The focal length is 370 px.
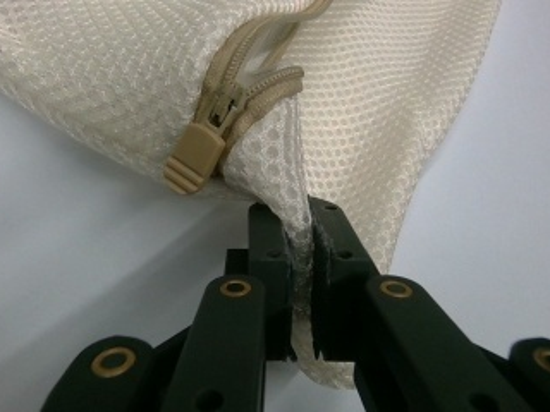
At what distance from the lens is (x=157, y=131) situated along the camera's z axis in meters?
0.095

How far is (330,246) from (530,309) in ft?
0.386

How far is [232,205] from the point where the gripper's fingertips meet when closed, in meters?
0.020

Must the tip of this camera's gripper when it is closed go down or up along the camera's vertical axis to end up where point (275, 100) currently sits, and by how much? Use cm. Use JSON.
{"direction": "up", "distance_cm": 3.3}

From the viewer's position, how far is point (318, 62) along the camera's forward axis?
0.158 m

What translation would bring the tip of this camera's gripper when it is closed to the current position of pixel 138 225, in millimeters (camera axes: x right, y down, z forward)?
(-49, -1, 4)

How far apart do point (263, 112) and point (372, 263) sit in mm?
44

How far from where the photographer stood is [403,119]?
15.9 centimetres

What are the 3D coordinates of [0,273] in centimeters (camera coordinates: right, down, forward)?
(-7.7, 1.9, 10.1)

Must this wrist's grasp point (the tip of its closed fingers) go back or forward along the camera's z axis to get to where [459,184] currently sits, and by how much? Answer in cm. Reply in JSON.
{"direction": "forward", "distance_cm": 4.7}

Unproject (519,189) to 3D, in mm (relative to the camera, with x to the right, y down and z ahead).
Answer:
(109, -7, 170)

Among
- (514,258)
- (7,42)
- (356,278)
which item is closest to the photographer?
(356,278)

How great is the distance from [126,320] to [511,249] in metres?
0.150

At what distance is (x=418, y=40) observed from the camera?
7.33 inches

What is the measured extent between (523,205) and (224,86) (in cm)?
14.6

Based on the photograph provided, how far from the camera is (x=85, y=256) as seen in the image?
10.9 centimetres

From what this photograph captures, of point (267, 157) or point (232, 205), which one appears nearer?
point (267, 157)

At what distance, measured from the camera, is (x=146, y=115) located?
0.095 m

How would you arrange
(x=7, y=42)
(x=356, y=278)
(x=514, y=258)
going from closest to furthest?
(x=356, y=278)
(x=7, y=42)
(x=514, y=258)

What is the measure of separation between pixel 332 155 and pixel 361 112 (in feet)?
0.100

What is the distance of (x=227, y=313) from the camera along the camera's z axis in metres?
0.062

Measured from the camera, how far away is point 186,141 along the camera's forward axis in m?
0.089

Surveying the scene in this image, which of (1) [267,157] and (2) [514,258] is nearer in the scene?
(1) [267,157]

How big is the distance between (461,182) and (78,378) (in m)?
0.158

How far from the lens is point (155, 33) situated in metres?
0.099

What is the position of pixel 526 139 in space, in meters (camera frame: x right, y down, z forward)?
(0.121, -0.032, 0.183)
